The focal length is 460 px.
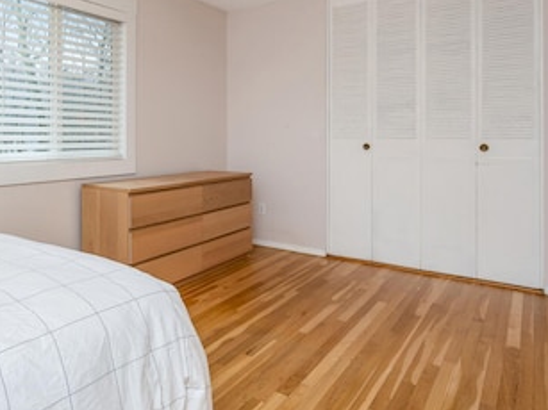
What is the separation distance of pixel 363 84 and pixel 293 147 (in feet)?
2.77

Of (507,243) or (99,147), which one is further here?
(507,243)

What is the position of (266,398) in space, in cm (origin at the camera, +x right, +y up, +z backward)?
(-7, -80, -212)

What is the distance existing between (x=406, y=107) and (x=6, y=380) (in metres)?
3.73

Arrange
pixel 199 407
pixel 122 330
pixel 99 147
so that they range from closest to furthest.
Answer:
pixel 122 330 → pixel 199 407 → pixel 99 147

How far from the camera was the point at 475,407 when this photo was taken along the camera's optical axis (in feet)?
7.44

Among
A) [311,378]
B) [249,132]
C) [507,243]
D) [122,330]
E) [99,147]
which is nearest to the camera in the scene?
[122,330]

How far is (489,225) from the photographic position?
399 cm

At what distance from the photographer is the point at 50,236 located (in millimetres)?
2886

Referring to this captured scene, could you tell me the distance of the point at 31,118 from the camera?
2679mm

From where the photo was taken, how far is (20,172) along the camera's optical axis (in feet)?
8.52

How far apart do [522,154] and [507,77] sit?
1.85 feet

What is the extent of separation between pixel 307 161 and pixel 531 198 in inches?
65.0

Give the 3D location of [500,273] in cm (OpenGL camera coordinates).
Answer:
(156, -45, -401)

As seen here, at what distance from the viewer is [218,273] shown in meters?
3.83

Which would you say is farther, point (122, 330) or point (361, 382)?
point (361, 382)

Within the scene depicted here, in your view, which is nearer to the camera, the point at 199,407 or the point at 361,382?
the point at 199,407

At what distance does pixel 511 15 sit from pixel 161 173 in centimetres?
289

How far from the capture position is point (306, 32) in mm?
4311

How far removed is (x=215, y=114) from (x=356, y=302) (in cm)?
223

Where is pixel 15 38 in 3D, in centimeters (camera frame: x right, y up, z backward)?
(-161, 103, -247)

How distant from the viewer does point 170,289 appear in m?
1.57

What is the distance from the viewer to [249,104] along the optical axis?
184 inches
